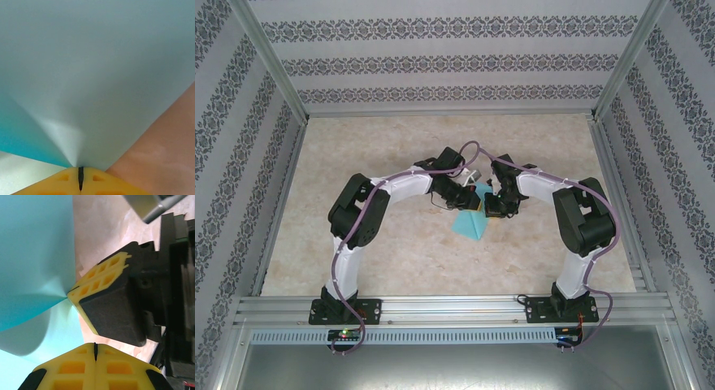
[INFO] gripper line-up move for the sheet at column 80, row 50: 1 mm to the left, 57 mm up
